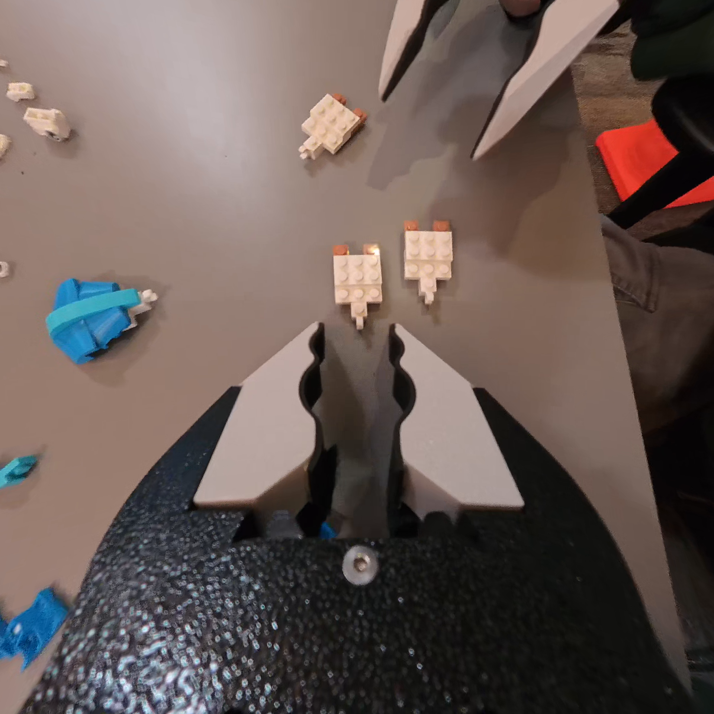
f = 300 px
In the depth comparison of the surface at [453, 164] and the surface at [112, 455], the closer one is the surface at [112, 455].
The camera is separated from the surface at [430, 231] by 0.169 m.
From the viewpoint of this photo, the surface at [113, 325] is 0.146 m away.
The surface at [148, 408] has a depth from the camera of 0.150 m.
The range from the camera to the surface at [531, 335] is 0.157 m.
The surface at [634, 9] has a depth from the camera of 0.156 m.
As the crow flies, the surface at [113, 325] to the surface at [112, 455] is 0.063 m.
